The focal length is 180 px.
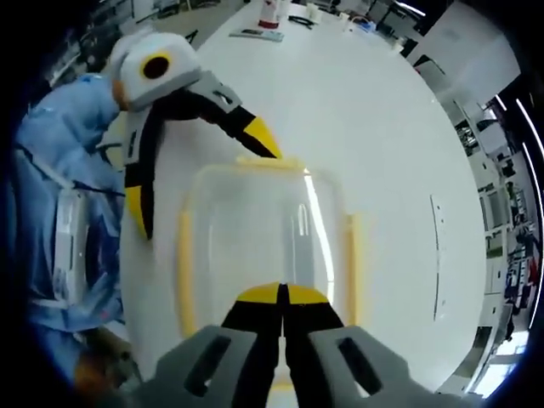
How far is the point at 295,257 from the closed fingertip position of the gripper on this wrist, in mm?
81

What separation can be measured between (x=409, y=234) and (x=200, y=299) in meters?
0.340

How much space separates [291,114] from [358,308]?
28.4 centimetres

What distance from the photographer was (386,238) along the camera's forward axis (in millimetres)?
245

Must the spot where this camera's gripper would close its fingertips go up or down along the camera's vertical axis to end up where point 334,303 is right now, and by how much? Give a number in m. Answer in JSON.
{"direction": "down", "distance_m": 0.072}

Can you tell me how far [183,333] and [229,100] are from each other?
0.870 feet

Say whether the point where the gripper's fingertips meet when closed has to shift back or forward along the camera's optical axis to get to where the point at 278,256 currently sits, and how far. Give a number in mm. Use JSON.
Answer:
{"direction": "forward", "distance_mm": 77}

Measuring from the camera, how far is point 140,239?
170 millimetres

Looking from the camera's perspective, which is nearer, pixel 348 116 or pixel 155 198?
pixel 155 198

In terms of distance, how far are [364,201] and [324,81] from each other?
0.938 feet

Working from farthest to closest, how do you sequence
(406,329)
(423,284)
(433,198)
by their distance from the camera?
(433,198)
(423,284)
(406,329)

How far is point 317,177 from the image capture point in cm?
24.5

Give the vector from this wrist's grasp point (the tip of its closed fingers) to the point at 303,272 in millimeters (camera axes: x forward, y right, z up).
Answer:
(77, 14, -24)

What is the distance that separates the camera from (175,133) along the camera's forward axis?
0.217 metres

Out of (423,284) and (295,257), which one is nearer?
(295,257)

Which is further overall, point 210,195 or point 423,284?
point 423,284

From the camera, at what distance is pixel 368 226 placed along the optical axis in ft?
0.797

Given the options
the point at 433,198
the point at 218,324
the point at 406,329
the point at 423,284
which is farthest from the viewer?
the point at 433,198

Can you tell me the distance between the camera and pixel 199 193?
20.3 centimetres

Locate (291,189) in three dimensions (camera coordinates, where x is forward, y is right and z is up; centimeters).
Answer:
(23.1, 1.2, 2.3)

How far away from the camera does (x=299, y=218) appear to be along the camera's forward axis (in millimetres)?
222

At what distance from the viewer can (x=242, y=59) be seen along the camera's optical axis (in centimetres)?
29.6

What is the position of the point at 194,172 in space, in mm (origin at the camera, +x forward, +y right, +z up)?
(209, -113, 43)

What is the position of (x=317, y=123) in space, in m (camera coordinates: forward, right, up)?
(0.275, 0.060, 0.140)

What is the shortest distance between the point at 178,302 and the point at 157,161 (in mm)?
188

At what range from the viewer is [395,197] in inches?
10.73

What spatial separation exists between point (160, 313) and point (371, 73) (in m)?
0.776
